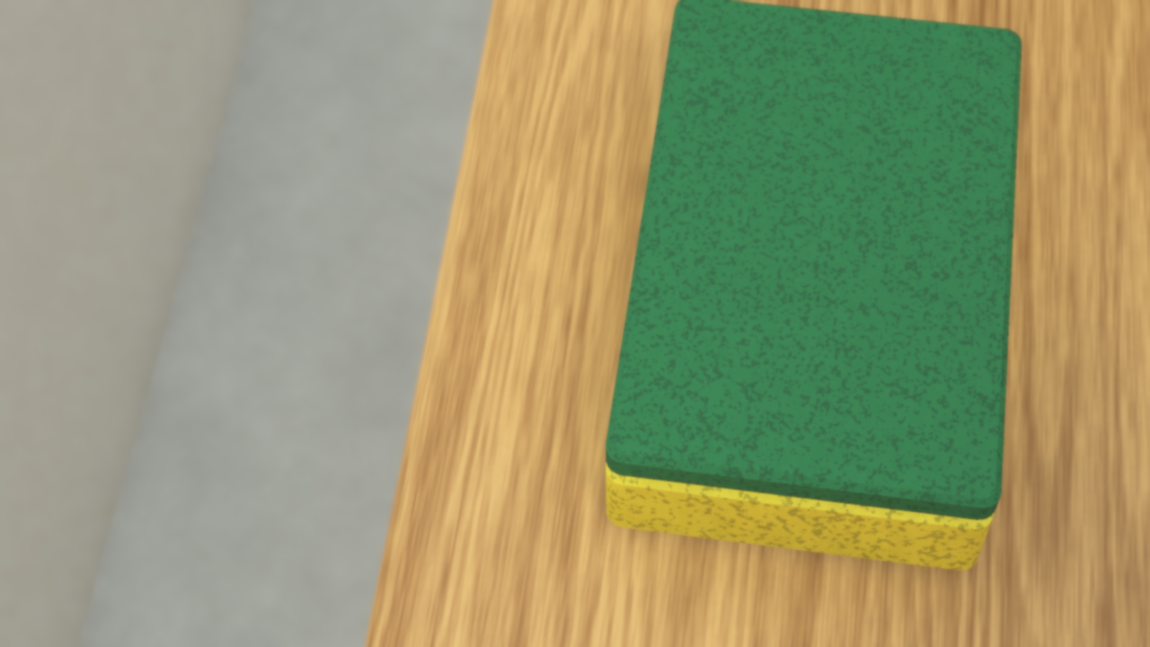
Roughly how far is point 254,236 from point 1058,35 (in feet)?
3.069

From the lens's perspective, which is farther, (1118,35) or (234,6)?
(234,6)

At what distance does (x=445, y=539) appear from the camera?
12.21 inches

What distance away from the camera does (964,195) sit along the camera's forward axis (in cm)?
31.1

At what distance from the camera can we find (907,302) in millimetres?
302

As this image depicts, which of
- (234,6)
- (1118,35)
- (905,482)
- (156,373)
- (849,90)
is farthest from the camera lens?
(234,6)

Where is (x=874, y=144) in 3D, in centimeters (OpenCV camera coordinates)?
(4.7, -2.8, 31.7)

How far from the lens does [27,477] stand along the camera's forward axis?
100.5cm

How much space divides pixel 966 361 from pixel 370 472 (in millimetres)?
889

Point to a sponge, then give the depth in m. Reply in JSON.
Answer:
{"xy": [822, 286], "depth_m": 0.303}

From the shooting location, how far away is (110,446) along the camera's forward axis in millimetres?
1133

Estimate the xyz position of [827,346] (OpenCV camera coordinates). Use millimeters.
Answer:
(37, 3, 298)

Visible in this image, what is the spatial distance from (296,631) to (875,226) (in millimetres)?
851

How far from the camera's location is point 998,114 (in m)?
0.319

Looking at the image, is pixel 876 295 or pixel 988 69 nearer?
pixel 876 295

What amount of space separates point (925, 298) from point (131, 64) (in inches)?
33.90

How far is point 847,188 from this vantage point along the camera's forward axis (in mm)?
313

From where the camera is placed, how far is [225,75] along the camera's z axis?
50.80 inches
